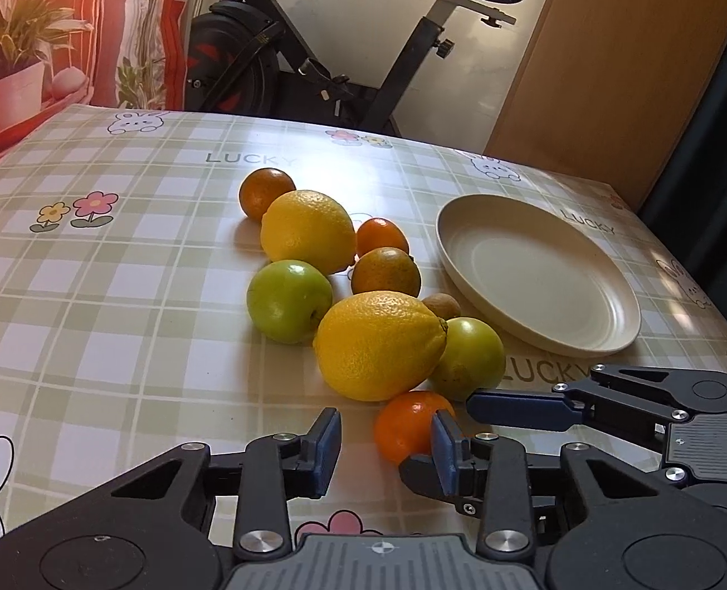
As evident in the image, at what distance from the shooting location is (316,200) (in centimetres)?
25.1

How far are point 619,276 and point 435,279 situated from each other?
7.34 inches

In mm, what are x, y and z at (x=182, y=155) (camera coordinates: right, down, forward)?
(-180, -140, 370)

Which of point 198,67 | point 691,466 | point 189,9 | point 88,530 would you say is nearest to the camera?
point 88,530

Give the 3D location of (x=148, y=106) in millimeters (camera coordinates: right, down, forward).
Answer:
(-546, -482, 877)

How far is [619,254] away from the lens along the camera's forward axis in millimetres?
429

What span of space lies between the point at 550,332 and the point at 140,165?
1.272ft

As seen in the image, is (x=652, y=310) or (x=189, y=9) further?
(x=189, y=9)

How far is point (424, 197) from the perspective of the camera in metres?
0.402

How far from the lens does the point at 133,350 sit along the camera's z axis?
205 mm

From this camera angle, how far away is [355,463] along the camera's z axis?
0.189 meters

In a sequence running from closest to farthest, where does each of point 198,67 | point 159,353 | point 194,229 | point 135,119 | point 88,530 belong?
point 88,530, point 159,353, point 194,229, point 135,119, point 198,67

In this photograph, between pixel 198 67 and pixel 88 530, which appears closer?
pixel 88 530

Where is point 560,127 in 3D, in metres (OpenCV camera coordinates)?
(0.336, -0.297, 0.625)

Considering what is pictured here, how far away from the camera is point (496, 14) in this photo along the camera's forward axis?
2.580 ft

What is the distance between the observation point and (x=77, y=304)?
0.216 metres

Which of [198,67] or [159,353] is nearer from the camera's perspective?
[159,353]

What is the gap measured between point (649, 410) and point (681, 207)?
638 millimetres

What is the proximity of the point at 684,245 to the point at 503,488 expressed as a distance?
714 millimetres

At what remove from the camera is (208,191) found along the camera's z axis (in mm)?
330

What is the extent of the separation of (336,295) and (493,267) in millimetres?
140

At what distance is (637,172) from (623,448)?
596 mm

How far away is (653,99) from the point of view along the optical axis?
0.518 m
